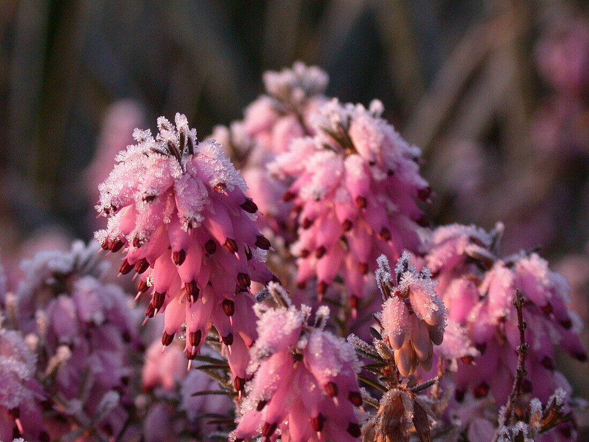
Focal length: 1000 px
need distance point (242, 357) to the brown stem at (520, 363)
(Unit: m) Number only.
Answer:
0.035
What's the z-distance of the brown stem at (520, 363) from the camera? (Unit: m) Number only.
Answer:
0.125
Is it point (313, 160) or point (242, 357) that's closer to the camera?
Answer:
point (242, 357)
